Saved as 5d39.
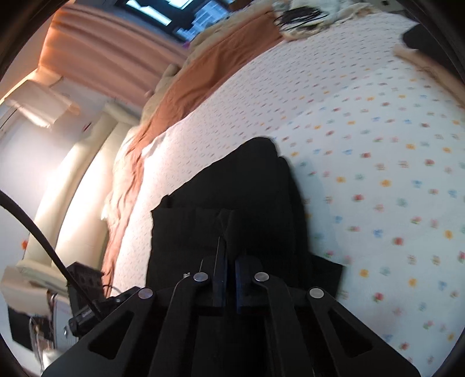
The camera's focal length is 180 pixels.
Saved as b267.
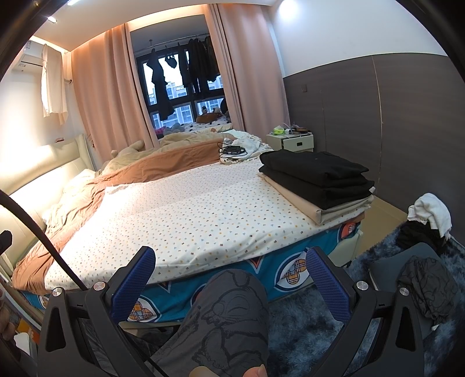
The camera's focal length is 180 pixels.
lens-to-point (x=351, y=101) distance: 44.8 inches
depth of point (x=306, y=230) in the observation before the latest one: 6.5 inches
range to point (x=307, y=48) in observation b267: 48.7 inches
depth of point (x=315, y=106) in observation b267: 60.0 inches
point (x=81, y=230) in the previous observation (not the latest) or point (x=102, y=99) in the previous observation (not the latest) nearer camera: point (x=81, y=230) in the previous observation (not the latest)
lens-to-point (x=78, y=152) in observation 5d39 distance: 46.8 inches
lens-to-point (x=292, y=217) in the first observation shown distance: 6.4 inches
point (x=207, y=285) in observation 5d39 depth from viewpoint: 3.1 inches
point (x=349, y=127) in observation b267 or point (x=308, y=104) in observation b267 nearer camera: point (x=349, y=127) in observation b267
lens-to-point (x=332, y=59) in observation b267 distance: 42.4 inches
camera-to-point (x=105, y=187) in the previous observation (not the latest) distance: 50.8 inches
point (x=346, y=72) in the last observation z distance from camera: 40.6 inches
